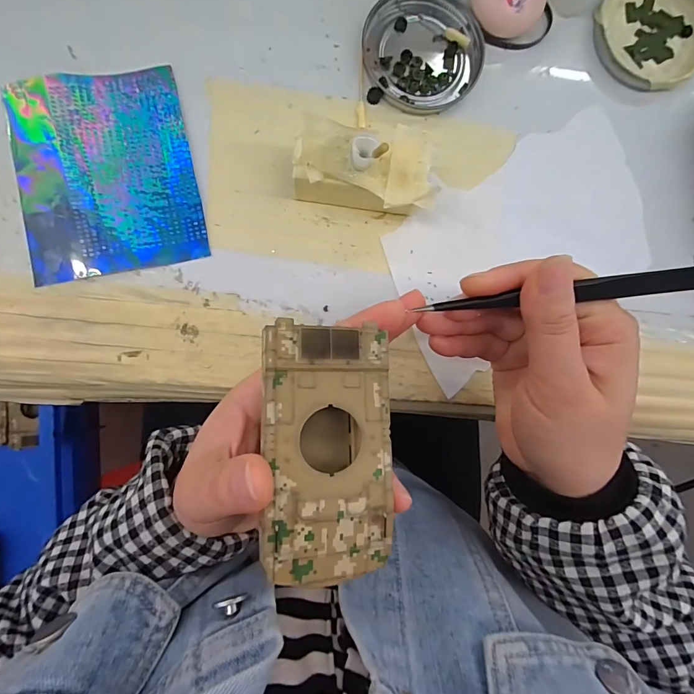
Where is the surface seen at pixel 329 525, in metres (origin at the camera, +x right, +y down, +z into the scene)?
(-0.007, 0.066, 0.145)

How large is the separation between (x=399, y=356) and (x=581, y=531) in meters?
0.131

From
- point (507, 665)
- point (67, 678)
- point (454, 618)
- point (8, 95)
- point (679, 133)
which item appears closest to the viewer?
point (67, 678)

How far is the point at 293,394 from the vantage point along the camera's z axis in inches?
5.76

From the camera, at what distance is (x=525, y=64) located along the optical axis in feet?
0.874

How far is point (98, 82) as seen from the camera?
241mm

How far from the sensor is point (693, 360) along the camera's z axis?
268 millimetres

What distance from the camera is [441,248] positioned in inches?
10.05

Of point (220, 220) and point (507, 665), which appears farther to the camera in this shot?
point (220, 220)

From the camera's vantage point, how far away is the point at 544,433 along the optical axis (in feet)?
0.561

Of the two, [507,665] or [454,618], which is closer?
[507,665]

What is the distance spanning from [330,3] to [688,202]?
0.281 m

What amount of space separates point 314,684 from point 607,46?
0.416 metres

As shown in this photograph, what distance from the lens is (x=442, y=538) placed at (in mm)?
242

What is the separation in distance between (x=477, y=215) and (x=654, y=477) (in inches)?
7.04

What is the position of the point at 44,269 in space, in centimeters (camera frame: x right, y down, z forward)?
(-18.5, -4.8, 23.3)

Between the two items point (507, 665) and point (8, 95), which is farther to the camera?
point (8, 95)

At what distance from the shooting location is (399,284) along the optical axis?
25.4 centimetres

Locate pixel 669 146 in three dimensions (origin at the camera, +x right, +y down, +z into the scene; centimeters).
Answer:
(22.6, -14.1, 27.2)

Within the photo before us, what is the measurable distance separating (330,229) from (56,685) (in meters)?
0.246

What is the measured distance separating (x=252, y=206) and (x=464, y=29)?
187 mm

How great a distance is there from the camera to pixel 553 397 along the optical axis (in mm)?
166

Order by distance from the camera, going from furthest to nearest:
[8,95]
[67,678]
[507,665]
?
1. [8,95]
2. [507,665]
3. [67,678]
